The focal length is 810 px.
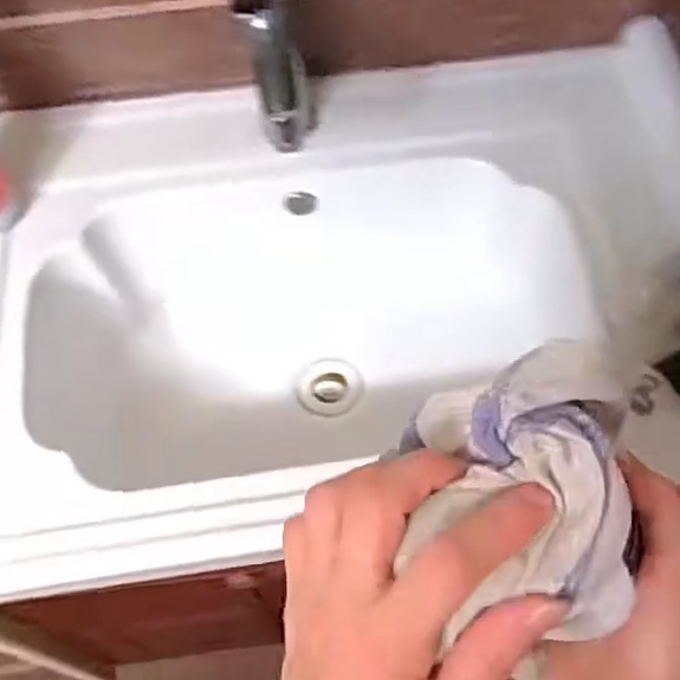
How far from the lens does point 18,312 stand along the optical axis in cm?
71.5

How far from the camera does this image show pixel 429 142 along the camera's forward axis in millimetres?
794

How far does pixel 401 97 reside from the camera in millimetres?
781

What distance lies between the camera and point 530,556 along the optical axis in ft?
0.807

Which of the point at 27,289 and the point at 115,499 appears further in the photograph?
the point at 27,289

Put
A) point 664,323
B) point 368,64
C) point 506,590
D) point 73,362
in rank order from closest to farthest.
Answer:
1. point 506,590
2. point 664,323
3. point 73,362
4. point 368,64

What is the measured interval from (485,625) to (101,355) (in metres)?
0.537

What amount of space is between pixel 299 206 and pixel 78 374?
0.254 metres

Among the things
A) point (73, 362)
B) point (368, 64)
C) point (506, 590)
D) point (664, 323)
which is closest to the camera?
point (506, 590)

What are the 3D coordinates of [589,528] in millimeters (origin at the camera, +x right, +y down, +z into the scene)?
(79, 59, 245)

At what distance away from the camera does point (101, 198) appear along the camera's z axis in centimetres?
76.6

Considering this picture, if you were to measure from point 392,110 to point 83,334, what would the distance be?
350mm

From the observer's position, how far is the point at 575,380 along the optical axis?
0.887ft

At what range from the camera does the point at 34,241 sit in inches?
29.47

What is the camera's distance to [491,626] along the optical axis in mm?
246

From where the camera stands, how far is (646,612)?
11.53 inches

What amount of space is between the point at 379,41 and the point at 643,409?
0.409m

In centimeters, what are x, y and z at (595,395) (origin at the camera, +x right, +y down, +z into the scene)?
(8.7, 1.9, 26.7)

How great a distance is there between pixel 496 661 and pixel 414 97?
63.0 cm

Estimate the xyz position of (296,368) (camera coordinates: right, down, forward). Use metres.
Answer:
(-0.042, 0.030, 0.835)

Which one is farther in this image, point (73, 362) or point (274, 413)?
point (274, 413)

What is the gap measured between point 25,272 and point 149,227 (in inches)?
4.54
